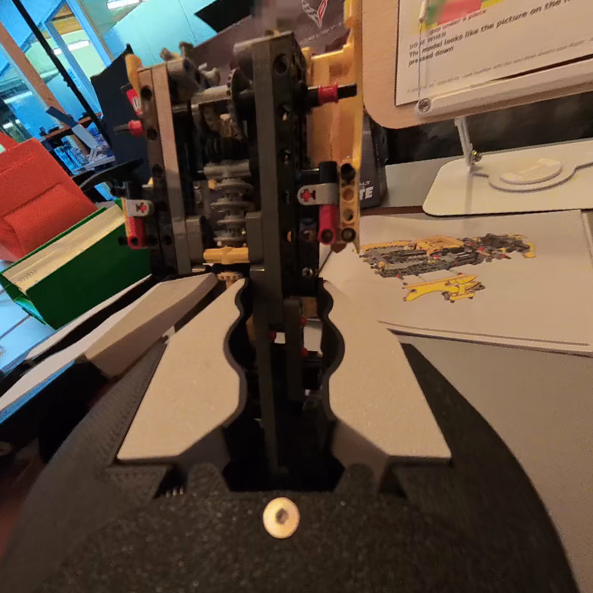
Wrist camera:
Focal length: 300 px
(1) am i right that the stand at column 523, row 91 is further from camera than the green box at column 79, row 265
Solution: Nope
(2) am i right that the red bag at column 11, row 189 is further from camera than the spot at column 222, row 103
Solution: Yep
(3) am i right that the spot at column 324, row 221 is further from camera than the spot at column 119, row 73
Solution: Nope
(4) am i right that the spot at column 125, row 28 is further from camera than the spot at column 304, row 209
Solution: Yep
